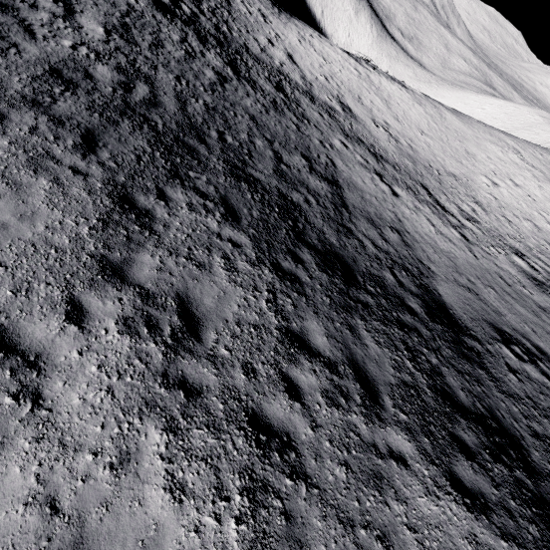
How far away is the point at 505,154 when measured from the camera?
3287 cm

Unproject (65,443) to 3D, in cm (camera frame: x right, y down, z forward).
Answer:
(-275, 220, 411)

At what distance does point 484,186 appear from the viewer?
1055 inches

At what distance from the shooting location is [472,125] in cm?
3525

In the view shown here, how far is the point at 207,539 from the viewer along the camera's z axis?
13.4ft

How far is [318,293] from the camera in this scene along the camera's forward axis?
868 centimetres

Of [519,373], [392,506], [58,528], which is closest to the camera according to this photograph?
[58,528]

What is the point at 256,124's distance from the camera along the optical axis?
15.0 metres

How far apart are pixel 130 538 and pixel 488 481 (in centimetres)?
679

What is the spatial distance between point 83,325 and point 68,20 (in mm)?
13473

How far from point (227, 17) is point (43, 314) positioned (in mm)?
26637

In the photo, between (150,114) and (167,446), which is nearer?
(167,446)

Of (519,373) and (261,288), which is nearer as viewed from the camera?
(261,288)

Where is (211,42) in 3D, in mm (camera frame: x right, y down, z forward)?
(-3862, -14117, 18820)

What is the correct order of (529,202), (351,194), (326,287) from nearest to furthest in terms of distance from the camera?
(326,287), (351,194), (529,202)

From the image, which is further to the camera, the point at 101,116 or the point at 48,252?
the point at 101,116

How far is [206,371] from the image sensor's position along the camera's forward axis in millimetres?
5667

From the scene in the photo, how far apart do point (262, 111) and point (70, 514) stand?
1720cm

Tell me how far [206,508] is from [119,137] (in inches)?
366

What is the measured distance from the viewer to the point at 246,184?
10928 mm

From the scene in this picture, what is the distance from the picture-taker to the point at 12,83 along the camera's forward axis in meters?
8.19

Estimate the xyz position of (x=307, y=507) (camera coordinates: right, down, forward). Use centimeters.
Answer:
(47, 347, 487)

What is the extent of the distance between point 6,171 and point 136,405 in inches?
223
